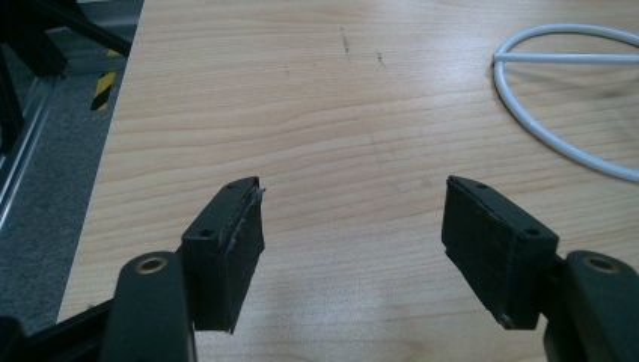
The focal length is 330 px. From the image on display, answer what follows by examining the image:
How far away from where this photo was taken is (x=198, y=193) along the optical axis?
164mm

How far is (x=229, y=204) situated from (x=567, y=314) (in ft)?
0.247

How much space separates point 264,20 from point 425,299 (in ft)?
0.728

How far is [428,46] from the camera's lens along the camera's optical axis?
228mm

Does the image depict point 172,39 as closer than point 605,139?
No

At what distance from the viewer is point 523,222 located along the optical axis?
2.89 inches

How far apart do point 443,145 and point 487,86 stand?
0.060m

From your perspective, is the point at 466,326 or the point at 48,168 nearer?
the point at 466,326

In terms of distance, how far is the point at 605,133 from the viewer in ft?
0.600

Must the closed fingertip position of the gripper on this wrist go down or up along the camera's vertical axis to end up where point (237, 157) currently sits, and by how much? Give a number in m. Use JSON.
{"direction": "up", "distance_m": 0.020}

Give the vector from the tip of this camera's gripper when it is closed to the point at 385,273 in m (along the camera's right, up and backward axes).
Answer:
(0.019, -0.032, -0.027)

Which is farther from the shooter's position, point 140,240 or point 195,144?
point 195,144

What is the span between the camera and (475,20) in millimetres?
246

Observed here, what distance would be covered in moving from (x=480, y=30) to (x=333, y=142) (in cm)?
15.2

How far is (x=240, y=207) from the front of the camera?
0.275 feet

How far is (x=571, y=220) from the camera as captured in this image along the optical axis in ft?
0.502

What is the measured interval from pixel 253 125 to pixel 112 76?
1.283m

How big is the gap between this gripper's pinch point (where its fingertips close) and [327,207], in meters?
0.046

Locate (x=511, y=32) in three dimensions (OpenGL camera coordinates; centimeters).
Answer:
(14.0, 10.8, -23.6)

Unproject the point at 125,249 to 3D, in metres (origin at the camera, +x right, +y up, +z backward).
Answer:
(-0.088, -0.031, -0.148)

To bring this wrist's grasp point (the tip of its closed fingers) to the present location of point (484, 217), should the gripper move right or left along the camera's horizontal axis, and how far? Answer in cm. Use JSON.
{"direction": "right", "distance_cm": 3.1}

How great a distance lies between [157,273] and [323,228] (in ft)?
0.315

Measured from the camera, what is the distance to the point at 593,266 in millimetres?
63

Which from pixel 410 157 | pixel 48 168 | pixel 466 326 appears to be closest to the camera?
pixel 466 326

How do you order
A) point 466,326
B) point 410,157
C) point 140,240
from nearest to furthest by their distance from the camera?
point 466,326 < point 140,240 < point 410,157

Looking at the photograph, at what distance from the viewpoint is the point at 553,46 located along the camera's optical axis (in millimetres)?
228

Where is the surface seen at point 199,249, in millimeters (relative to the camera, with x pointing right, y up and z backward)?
(-25, -14, -68)
